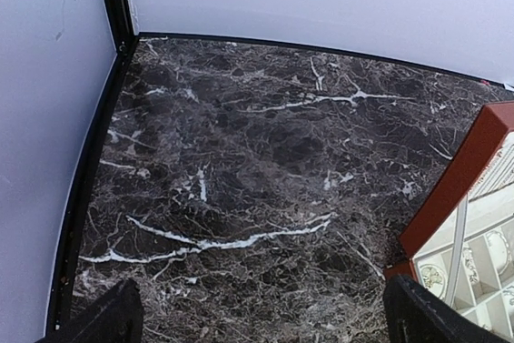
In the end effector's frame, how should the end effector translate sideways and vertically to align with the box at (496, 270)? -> Move the gripper 0.296 m right and 0.185 m down.
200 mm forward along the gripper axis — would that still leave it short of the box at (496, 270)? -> No.
